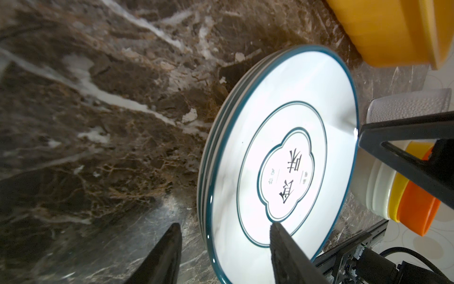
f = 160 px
To line up with the gripper, the top plate at pixel (282, 161) must be moved to the left in this image.
Which way the mustard-yellow plastic bin at pixel (399, 33) moves to reach the top plate at pixel (282, 161), left or right in the image: left.
the on-screen vertical direction for getting the top plate at pixel (282, 161) to the mustard-yellow plastic bin at pixel (399, 33) is up
